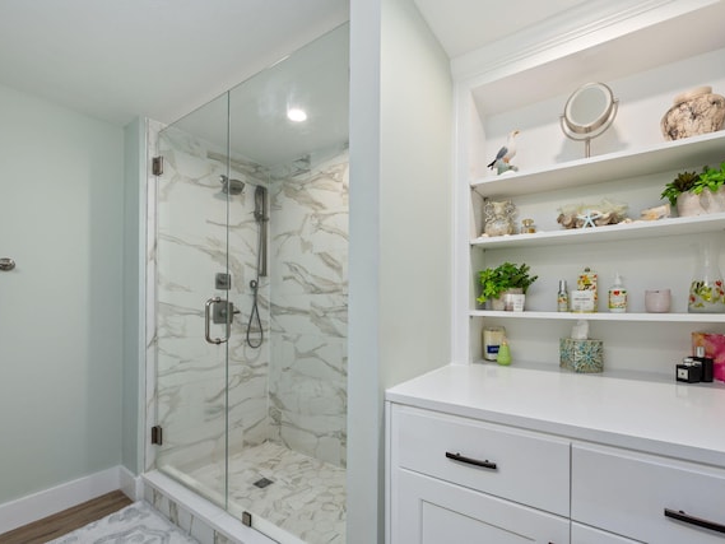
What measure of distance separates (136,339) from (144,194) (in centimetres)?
88

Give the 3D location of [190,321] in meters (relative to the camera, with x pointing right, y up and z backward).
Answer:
(-1.00, -0.29, -2.09)

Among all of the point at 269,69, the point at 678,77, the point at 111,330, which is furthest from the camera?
the point at 111,330

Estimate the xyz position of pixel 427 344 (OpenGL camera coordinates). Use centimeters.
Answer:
(25, -27, -132)

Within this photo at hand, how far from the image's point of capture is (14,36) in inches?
60.0

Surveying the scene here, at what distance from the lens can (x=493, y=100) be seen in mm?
1543

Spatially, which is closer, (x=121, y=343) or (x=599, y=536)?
(x=599, y=536)

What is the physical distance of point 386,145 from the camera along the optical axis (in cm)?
109

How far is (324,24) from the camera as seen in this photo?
144cm

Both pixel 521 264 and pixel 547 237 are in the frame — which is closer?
pixel 547 237

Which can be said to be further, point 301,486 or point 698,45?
point 301,486

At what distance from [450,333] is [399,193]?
2.20ft

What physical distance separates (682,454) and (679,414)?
236 millimetres

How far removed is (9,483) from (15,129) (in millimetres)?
1836

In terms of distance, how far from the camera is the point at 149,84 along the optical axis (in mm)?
1860

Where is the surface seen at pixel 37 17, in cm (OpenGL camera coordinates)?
(-127, 100, -142)

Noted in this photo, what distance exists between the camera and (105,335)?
87.2 inches

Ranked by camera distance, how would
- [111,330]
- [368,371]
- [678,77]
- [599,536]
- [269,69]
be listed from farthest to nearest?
1. [111,330]
2. [269,69]
3. [678,77]
4. [368,371]
5. [599,536]

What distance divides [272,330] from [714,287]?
1864 mm

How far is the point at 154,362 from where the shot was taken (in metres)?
2.19

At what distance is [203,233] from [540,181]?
5.89 ft

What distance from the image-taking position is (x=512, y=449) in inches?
33.7

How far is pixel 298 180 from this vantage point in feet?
5.85
